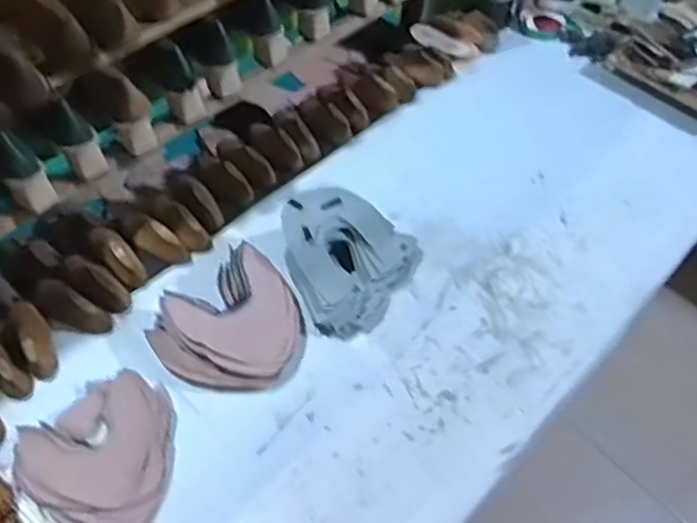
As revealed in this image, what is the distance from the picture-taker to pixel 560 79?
1.378 meters

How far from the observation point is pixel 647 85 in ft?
4.350

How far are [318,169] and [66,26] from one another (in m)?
0.495

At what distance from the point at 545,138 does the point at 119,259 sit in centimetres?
83.7

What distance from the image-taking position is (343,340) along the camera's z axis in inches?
38.67

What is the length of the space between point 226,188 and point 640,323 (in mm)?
1360

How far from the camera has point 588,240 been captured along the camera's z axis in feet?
3.773

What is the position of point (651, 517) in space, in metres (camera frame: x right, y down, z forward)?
(0.772, 0.654, 1.667)

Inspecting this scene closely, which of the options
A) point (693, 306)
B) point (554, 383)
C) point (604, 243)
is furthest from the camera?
point (693, 306)

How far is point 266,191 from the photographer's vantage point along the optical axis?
1147 mm

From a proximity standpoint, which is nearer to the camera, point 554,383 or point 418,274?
point 554,383

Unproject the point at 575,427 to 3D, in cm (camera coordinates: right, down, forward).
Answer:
(60.4, 44.4, 173.8)

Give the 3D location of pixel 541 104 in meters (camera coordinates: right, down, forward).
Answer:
(0.396, -0.324, 1.342)

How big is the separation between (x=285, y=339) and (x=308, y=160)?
0.378 metres

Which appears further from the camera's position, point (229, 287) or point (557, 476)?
point (557, 476)

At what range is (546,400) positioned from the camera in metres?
0.939

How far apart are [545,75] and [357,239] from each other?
2.144 feet

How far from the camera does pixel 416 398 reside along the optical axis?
3.099 ft

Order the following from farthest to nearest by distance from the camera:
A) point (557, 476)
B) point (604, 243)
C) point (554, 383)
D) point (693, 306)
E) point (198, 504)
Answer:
1. point (693, 306)
2. point (557, 476)
3. point (604, 243)
4. point (554, 383)
5. point (198, 504)

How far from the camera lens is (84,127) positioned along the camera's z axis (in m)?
1.005

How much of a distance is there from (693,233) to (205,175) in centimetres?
90.0

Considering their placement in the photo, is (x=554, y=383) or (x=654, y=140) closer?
(x=554, y=383)

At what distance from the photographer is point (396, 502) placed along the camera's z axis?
0.851 m
